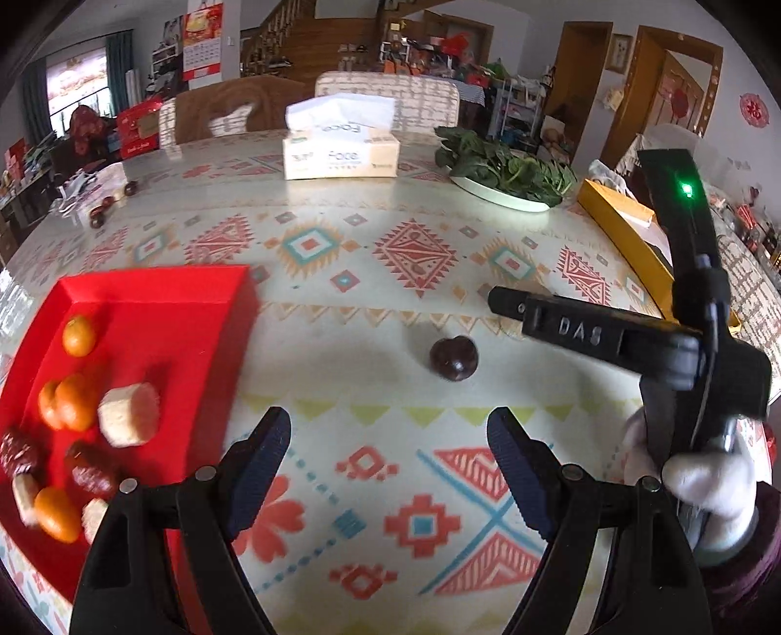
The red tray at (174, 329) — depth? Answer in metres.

Estimated at 0.176 m.

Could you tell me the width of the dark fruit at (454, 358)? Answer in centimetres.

About 2.8 cm, judging by the image.

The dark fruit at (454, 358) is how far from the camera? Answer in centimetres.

Roughly 16.7 cm.

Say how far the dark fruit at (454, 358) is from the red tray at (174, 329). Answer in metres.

About 0.191 m apart.

